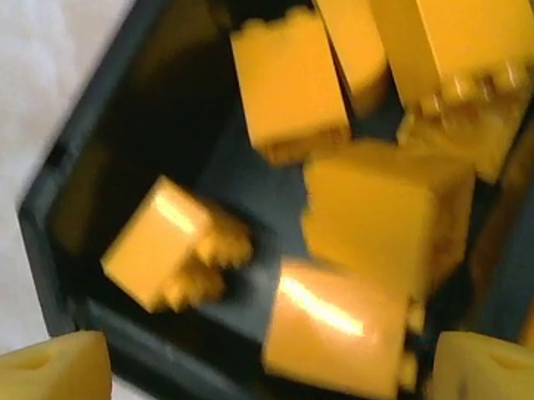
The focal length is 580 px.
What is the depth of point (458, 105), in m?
0.168
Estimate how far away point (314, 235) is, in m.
0.176
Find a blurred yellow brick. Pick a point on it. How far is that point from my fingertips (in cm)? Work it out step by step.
Where the fingertips would meet: at (272, 361), depth ≈ 9.3 cm
Blurred yellow brick: at (340, 328), depth ≈ 16.6 cm
Ahead = object depth - fingertip depth = 16.6 - 9.3 = 7.3 cm
Right of the fingertips ≈ 2.0 cm
Down from the fingertips ≈ 1.8 cm
Total distance = sqrt(ahead^2 + right^2 + down^2) = sqrt(7.3^2 + 2.0^2 + 1.8^2) = 7.8 cm
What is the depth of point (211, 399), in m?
0.163
